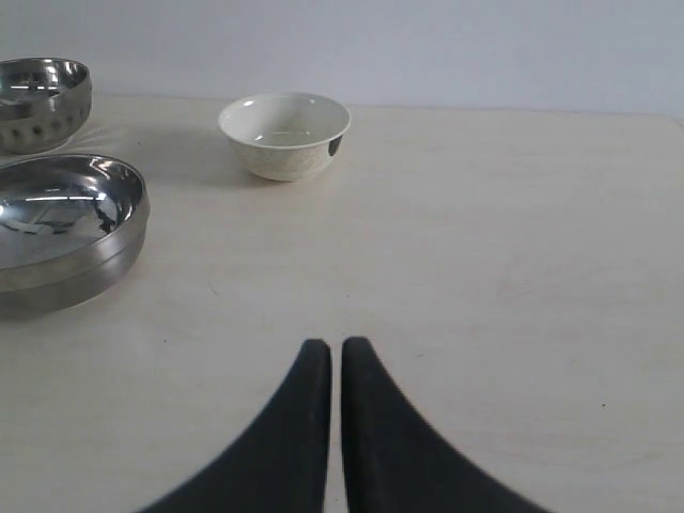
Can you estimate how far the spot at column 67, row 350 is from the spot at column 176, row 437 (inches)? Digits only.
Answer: 4.0
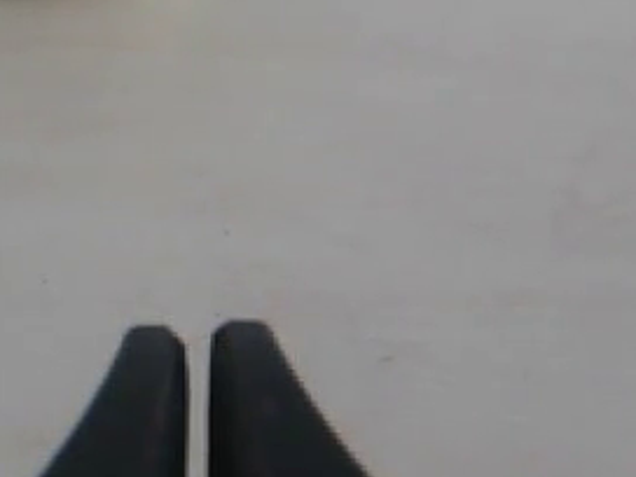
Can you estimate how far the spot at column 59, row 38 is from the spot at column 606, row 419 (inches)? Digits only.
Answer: 10.0
